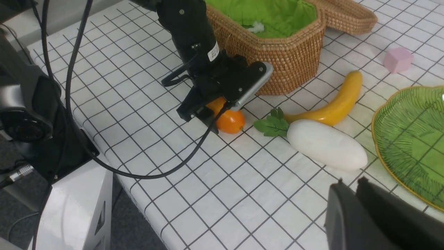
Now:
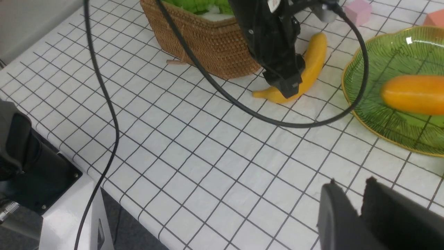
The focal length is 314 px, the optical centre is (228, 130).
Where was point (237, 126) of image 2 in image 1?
[259, 142]
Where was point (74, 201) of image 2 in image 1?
[86, 178]
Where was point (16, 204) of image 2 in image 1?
[31, 168]
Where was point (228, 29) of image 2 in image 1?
[272, 48]
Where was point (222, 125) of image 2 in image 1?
[245, 137]
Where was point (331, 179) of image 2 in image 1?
hidden
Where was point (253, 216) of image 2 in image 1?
[259, 233]
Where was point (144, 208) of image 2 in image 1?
[153, 200]
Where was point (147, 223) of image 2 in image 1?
[153, 216]
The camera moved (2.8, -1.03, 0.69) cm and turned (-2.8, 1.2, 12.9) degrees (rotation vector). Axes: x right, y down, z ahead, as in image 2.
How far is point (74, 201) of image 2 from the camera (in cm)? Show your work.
In image 1: (86, 178)
Lens distortion: small
Without the rotation = (86, 178) rotated by (2.8, -1.2, -12.9) degrees = (92, 194)
Shift in x = 92 - 74 = 18 px
Pixels from centre = 92 - 228 = -136 px
Depth = (focal length · move right - pixels from centre · move ahead) / shift = (314 · 2.8 - (-136) · 0.69) / 18 = (879.2 - (-93.84)) / 18 = 973.04 / 18 = 54.1 cm
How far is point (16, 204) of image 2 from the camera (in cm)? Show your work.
In image 1: (31, 168)
Lens distortion: small
Without the rotation = (31, 168) rotated by (2.8, -1.2, -12.9) degrees = (35, 197)
Shift in x = 35 - 16 = 19 px
Pixels from centre = 35 - 228 = -193 px
Depth = (focal length · move right - pixels from centre · move ahead) / shift = (314 · 2.8 - (-193) · 0.69) / 19 = (879.2 - (-133.17)) / 19 = 1012.37 / 19 = 53.3 cm
